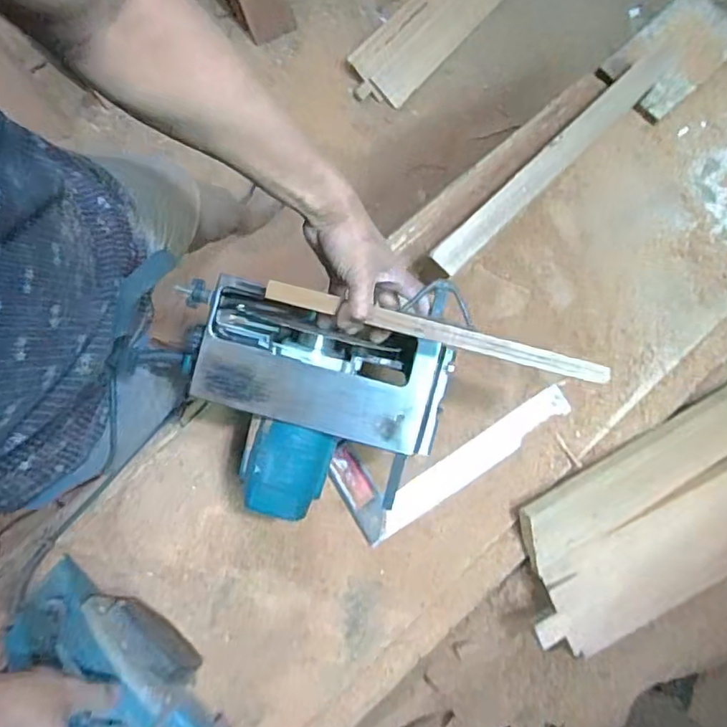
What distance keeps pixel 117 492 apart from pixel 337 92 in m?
1.157

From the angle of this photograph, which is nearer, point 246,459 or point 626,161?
point 246,459

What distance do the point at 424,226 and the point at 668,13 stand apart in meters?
0.485

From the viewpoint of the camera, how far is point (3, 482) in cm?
48.0

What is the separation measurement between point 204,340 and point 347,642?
41.2cm

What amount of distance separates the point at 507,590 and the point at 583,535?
0.479 feet

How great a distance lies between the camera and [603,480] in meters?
0.758

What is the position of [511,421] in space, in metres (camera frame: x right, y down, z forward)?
(0.192, 0.068, 0.763)

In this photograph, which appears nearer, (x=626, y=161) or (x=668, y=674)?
(x=626, y=161)

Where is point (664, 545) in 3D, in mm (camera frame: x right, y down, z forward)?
(393, 228, 796)

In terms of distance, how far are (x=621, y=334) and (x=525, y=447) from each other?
198mm

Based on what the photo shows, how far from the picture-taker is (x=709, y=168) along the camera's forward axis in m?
0.782

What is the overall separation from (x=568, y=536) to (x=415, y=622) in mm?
220

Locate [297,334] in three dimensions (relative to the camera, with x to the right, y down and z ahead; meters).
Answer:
(-0.071, -0.035, 0.603)

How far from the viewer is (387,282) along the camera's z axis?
542 millimetres

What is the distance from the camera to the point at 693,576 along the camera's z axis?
2.664 feet

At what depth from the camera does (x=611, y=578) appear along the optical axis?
2.578 ft

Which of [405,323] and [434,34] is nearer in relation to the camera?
[405,323]

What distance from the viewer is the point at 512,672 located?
89.7 cm

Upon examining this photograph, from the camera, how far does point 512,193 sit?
0.672 m

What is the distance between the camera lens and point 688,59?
75.1 centimetres

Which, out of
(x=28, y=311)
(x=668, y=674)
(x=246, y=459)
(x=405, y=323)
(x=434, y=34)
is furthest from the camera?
(x=434, y=34)

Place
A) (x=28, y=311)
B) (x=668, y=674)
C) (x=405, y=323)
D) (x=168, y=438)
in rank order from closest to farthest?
(x=28, y=311) < (x=405, y=323) < (x=168, y=438) < (x=668, y=674)
